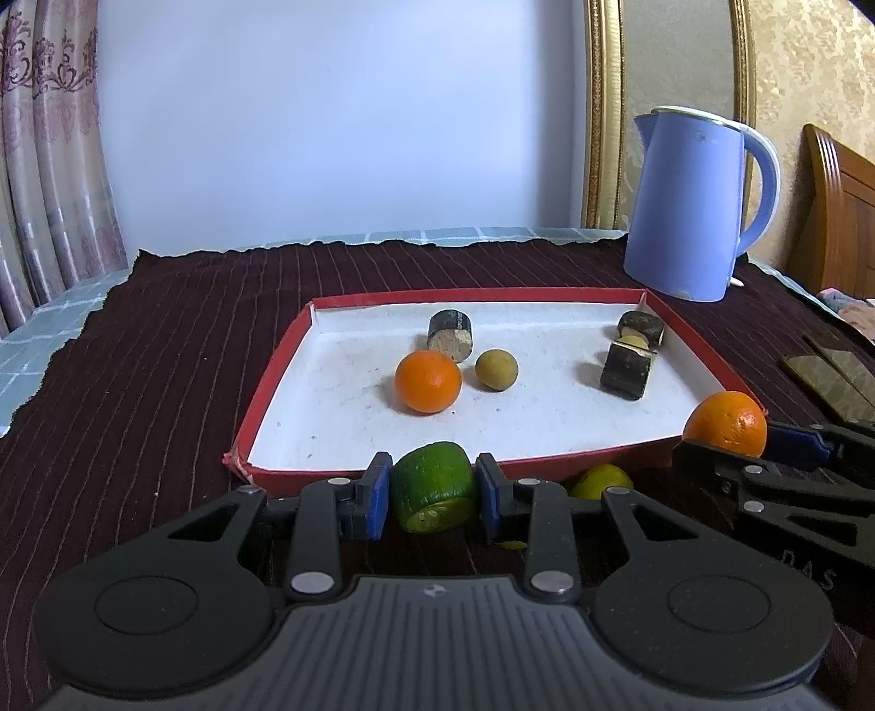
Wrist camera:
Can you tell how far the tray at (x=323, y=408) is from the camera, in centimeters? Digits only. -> 27.3
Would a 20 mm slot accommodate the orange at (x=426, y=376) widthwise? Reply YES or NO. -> NO.
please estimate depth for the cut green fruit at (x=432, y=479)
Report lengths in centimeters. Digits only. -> 12.9
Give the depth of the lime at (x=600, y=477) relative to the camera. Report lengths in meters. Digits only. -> 0.184
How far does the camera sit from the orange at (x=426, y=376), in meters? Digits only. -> 0.254
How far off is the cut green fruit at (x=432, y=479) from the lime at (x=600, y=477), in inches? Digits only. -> 3.9
